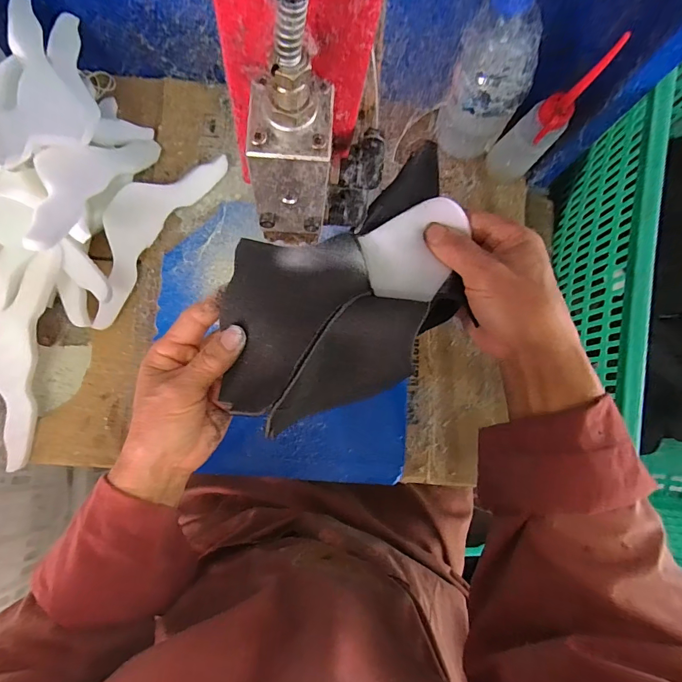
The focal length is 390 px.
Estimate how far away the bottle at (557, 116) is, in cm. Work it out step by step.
Opposite edges: (628, 32), (492, 177)
Real size ≈ 21.7 cm
Size in the image = √((628 - 492)² + (177 - 32)²) = 199 px
Distance from the camera = focal length · real size / size in the image = 390 · 21.7 / 199 = 42.5 cm
